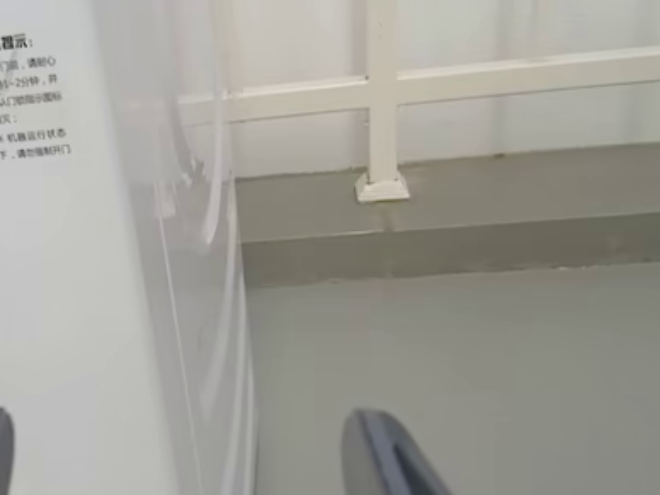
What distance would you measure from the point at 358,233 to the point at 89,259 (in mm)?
777

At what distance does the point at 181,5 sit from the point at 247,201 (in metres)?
0.703

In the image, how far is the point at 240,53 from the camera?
1080mm

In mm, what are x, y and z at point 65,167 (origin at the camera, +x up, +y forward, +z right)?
(31, 309, -99)

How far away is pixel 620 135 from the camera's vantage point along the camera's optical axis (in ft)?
4.167

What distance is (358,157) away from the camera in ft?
3.944

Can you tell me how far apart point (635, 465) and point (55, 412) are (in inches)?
23.86

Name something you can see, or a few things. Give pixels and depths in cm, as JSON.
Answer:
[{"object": "white railing", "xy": [594, 68], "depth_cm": 110.9}]

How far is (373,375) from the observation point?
935 millimetres

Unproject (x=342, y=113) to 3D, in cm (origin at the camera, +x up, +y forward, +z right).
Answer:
(17.9, 117.1, 1.9)

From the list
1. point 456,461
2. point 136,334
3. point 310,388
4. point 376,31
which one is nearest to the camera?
point 136,334

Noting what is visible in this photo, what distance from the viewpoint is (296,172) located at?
1.217 m

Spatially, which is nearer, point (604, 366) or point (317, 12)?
point (604, 366)

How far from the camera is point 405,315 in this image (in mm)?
1046

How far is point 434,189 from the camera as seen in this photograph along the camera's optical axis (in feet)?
3.932

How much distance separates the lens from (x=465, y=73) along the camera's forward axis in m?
1.088

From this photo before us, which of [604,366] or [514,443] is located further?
[604,366]

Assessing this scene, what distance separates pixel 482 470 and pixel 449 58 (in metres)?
0.551
